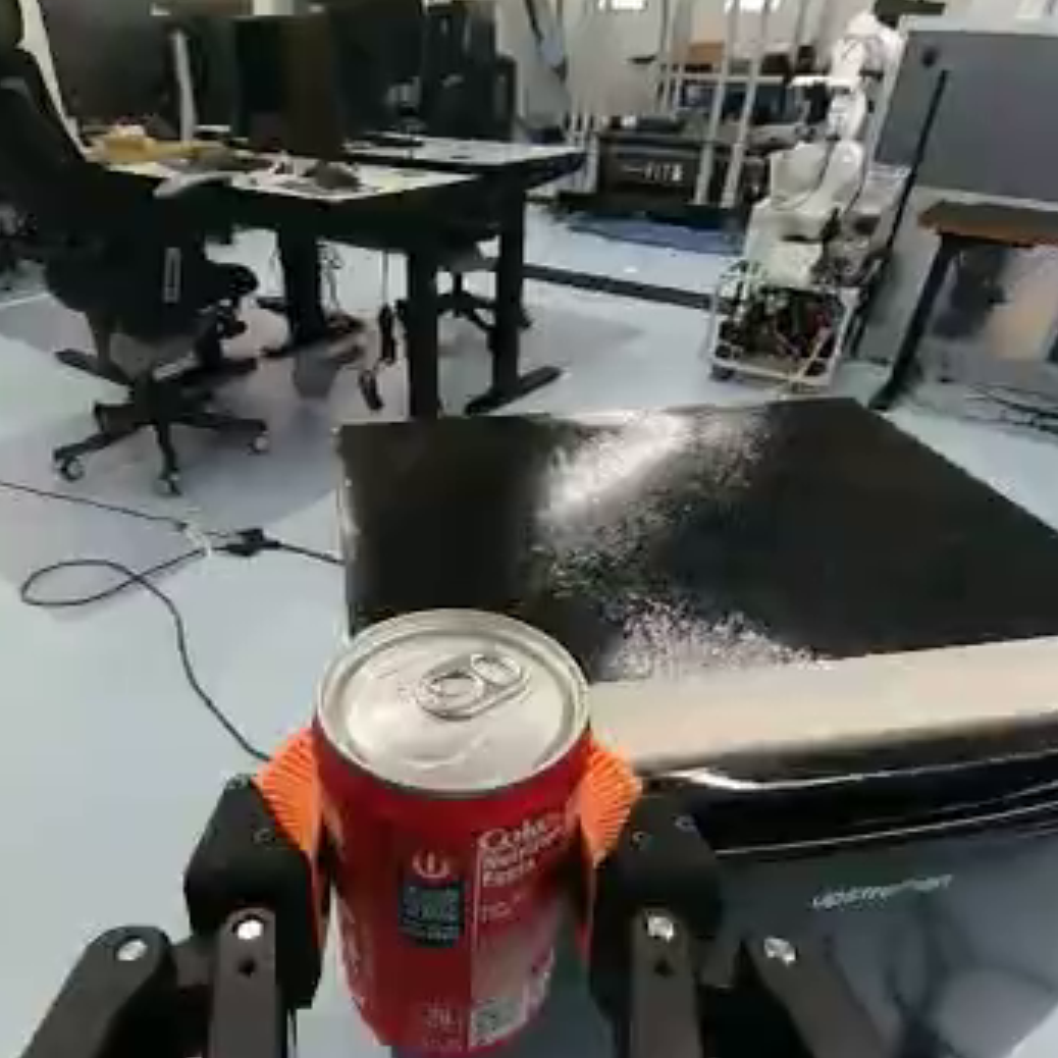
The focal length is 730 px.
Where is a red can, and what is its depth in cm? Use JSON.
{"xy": [454, 744], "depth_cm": 14.5}
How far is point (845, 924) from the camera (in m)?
0.36
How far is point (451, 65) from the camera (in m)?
2.48
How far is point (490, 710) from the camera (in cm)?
15.3
